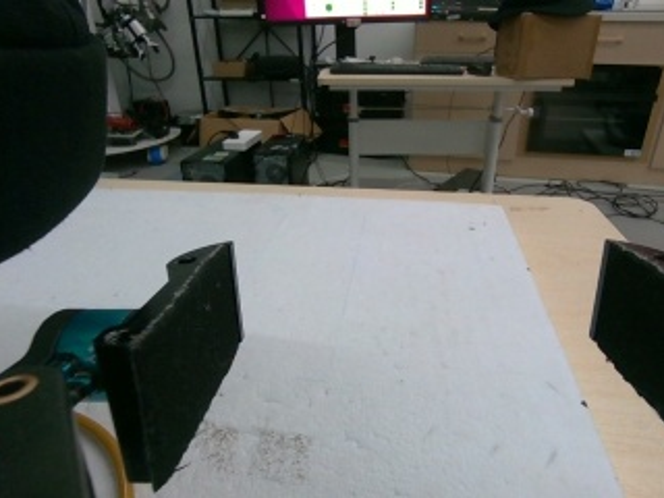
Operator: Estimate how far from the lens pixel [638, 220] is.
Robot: 191cm
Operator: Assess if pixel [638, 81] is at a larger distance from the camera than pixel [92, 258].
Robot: Yep
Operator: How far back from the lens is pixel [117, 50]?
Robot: 266cm
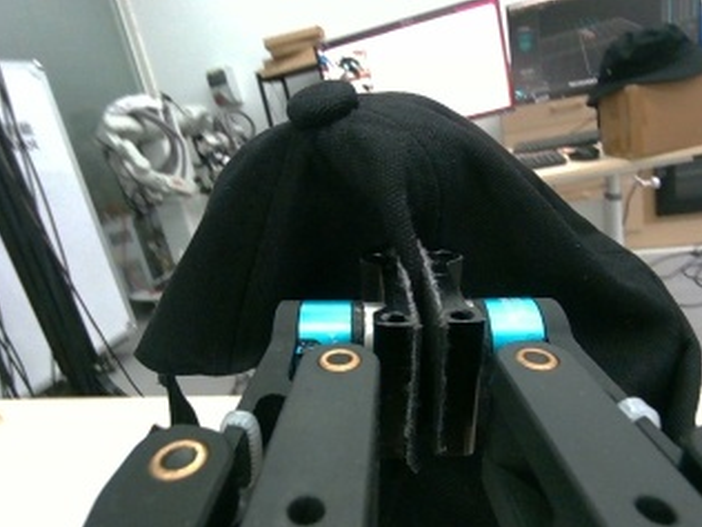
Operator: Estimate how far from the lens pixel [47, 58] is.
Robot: 266cm
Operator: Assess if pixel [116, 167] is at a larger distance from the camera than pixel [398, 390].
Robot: Yep
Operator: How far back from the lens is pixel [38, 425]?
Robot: 58cm
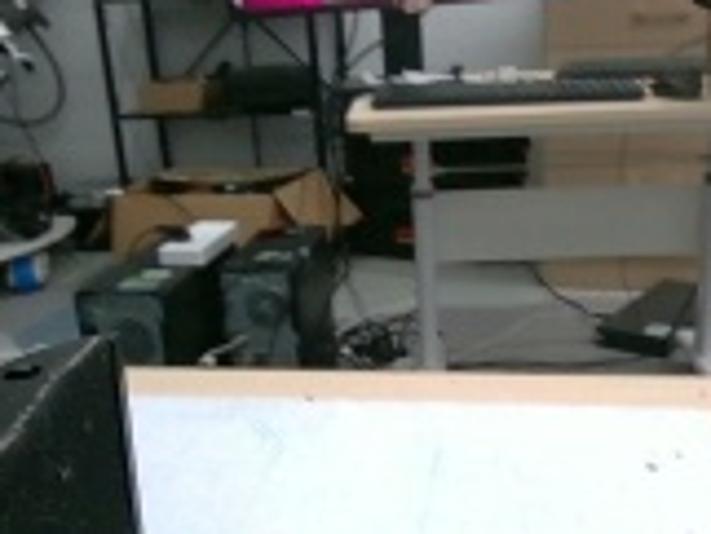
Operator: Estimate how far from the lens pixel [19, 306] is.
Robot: 279cm
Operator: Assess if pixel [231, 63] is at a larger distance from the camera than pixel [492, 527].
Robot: Yep
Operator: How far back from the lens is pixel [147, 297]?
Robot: 166cm
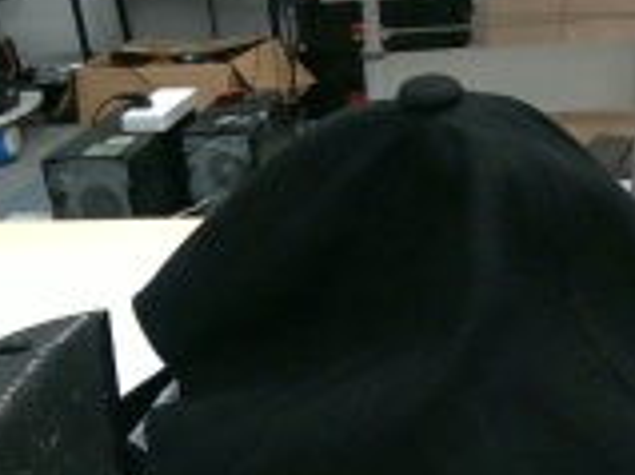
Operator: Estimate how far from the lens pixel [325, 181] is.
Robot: 23cm
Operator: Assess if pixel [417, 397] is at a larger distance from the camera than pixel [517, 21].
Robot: Nope
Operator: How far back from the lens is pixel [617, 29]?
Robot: 234cm
